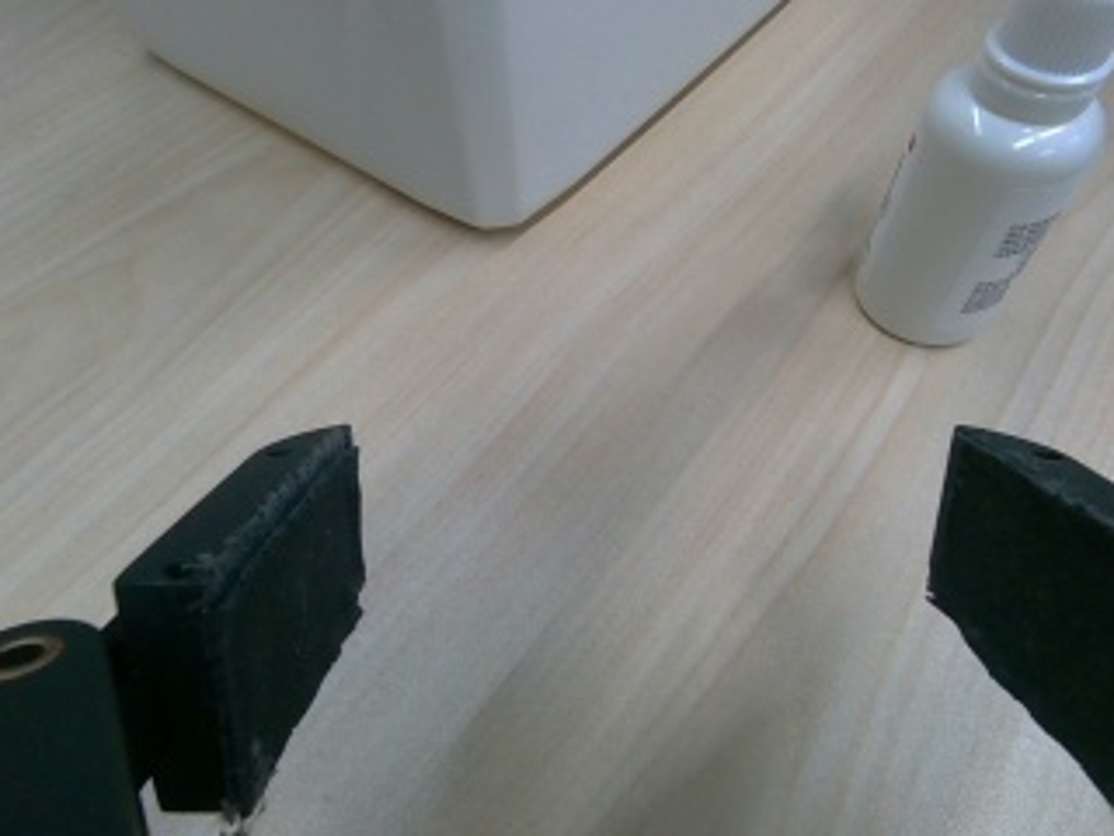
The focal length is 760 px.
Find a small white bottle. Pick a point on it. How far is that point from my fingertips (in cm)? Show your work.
Where the fingertips would meet: at (645, 468), depth ≈ 11.4 cm
Small white bottle: at (1007, 137), depth ≈ 12.7 cm
Ahead = object depth − fingertip depth = 12.7 − 11.4 = 1.3 cm
Right of the fingertips ≈ 6.3 cm
Down from the fingertips ≈ -5.5 cm
Straight-line distance = √(ahead² + right² + down²) = √(1.3² + 6.3² + (-5.5)²) = 8.5 cm
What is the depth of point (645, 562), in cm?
14.5
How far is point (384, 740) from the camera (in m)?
0.129
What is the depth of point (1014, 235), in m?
0.139
